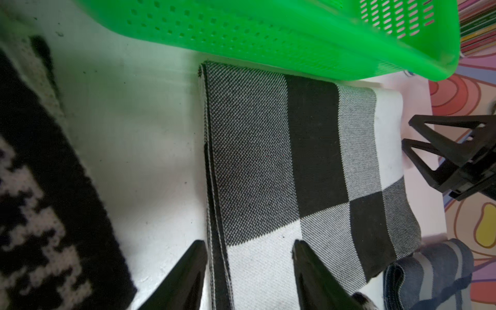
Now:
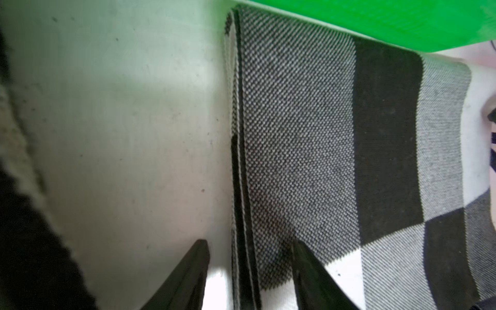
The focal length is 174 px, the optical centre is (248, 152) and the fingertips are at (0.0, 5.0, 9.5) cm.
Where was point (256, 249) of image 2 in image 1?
[222, 218]
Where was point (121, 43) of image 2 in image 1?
[127, 85]
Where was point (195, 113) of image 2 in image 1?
[178, 129]
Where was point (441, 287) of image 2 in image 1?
[365, 248]
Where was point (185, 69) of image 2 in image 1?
[171, 100]
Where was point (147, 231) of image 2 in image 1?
[146, 211]
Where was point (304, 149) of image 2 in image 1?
[254, 151]
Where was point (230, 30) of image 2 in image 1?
[202, 76]
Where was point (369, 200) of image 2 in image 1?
[305, 186]
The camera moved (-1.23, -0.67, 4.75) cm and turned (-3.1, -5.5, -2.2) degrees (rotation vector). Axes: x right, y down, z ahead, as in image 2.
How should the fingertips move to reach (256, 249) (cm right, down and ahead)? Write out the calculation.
Same point in image 1: (222, 218)
Lens distortion: small
Without the rotation = (222, 218) rotated by (3.1, 5.5, 2.2) degrees = (237, 206)
Parallax in y = 206 − 249 = -43 px
Pixels from centre = 206 − 152 = 54 px
Depth = (focal length × move down − pixels from centre × move ahead) ÷ parallax = (174 × (-0.67) − 54 × 4.75) ÷ (-43) = (-116.58 − 256.5) ÷ (-43) = -373.08 ÷ (-43) = 8.7 cm
Right of the camera ≈ 0.4 cm
Down from the camera ≈ 4.5 cm
Offset = (right, down, depth) − fingertips = (0.4, 4.5, 8.7) − (0.0, 5.0, 9.5) = (0.4, -0.5, -0.8) cm
Would closing now pinch that exact spot? yes
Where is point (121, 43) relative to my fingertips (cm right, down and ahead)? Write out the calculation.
Same point in image 1: (127, 85)
Lens distortion: small
Without the rotation = (127, 85) rotated by (3.1, 5.5, 2.2) degrees = (151, 74)
Parallax in y = 74 − 43 = 31 px
Pixels from centre = 74 − 152 = -78 px
Depth = (focal length × move down − pixels from centre × move ahead) ÷ parallax = (174 × (-0.67) − (-78) × 4.75) ÷ 31 = (-116.58 − (-370.5)) ÷ 31 = 253.92 ÷ 31 = 8.2 cm
Right of the camera ≈ -6.0 cm
Down from the camera ≈ -4.8 cm
Offset = (right, down, depth) − fingertips = (-6.0, -4.8, 8.2) − (0.0, 5.0, 9.5) = (-6.0, -9.8, -1.3) cm
Would closing now pinch that exact spot? no
